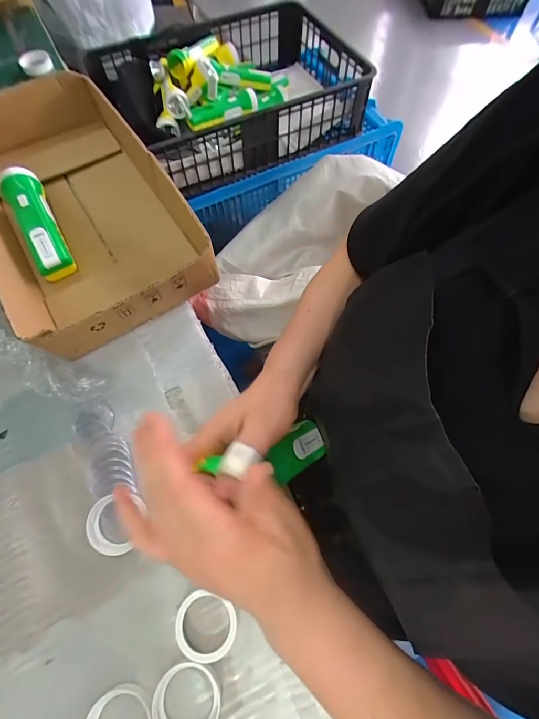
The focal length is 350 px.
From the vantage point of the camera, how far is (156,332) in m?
0.432

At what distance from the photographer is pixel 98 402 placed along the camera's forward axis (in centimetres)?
40.0

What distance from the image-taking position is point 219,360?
422 millimetres

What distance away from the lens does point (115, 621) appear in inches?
12.45

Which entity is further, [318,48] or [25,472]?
[318,48]

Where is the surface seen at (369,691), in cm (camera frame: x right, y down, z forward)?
(5.8, 19.5, 21.0)

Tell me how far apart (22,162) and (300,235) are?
502 mm

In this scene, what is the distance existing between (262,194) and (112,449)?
721 millimetres

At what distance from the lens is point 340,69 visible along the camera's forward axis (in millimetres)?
892

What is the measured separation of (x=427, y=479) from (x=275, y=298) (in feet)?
1.717

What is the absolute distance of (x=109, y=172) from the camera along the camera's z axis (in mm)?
542

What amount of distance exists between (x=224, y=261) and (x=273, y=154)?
315mm

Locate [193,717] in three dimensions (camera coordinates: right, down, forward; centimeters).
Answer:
(-6.2, 29.0, 28.9)

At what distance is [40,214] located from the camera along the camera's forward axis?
46.5 cm

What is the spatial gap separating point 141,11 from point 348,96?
0.653m

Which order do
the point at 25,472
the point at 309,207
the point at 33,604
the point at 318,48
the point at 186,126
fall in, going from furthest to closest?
the point at 318,48 > the point at 186,126 > the point at 309,207 > the point at 25,472 > the point at 33,604

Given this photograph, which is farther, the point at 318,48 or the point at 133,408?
the point at 318,48

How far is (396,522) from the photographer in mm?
216

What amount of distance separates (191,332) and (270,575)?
305 mm

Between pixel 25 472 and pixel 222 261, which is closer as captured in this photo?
pixel 25 472

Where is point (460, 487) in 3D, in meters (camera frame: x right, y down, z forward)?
(0.097, 0.065, 0.181)

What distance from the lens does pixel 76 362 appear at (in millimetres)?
411

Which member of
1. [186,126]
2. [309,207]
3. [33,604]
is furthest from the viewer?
[186,126]
